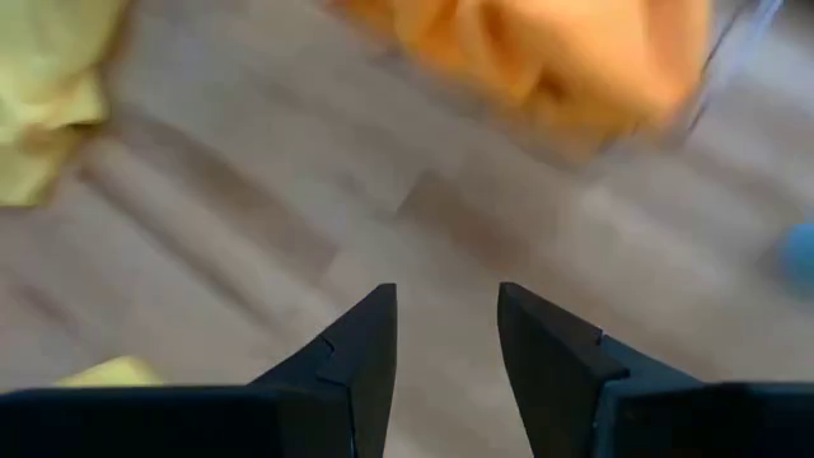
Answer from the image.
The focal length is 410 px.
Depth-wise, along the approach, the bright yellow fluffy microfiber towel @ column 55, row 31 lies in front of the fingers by 26.8 cm.
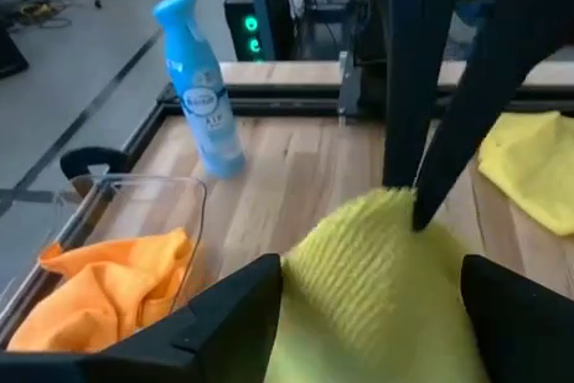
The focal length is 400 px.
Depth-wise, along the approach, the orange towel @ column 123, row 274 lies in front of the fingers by 24.6 cm.
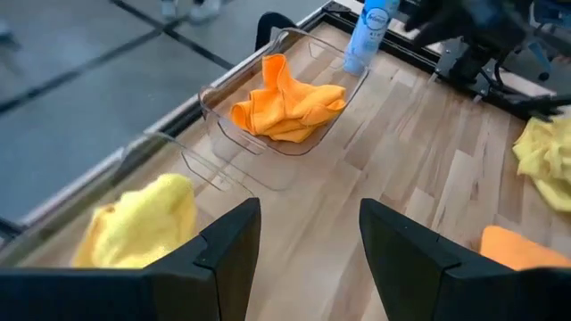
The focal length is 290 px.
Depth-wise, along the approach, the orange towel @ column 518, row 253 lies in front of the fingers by 23.2 cm.
